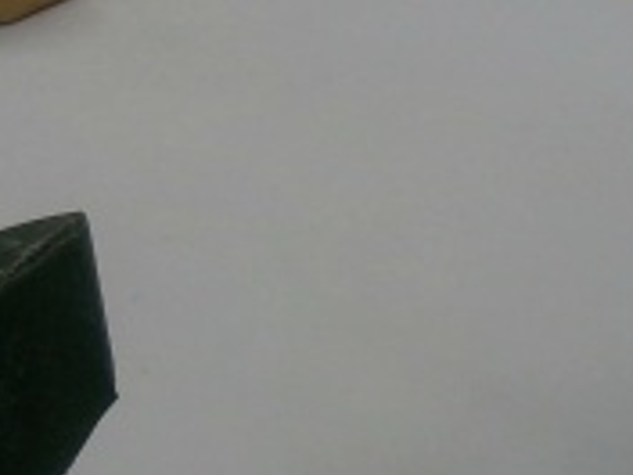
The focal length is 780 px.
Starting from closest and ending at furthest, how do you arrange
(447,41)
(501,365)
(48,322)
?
1. (48,322)
2. (501,365)
3. (447,41)

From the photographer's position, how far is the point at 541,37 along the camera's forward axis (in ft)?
1.17

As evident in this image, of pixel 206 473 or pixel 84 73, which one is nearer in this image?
pixel 206 473

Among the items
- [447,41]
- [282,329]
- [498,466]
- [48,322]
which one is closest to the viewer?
[48,322]

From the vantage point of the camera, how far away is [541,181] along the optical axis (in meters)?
0.27

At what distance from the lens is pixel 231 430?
20.0 centimetres

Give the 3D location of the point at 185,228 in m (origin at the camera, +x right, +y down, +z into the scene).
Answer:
(-0.042, -0.003, 0.272)

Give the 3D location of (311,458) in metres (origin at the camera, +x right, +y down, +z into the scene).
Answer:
(-0.001, 0.053, 0.188)

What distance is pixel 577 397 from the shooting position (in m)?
0.19

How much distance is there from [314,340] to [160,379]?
0.139 feet

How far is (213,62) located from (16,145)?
0.09 metres

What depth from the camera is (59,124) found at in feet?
1.13

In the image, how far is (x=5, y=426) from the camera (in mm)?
76

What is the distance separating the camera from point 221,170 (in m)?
0.30

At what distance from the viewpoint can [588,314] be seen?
0.21 meters

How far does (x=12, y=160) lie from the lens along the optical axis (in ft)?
1.07

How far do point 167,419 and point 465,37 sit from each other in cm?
23.9

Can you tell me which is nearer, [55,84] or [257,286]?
[257,286]

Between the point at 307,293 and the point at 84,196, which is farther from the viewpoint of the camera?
the point at 84,196

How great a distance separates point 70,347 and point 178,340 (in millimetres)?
145

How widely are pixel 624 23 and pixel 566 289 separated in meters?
0.20

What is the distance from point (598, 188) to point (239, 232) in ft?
0.40

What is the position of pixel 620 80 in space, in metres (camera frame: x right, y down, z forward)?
(0.127, -0.066, 0.314)
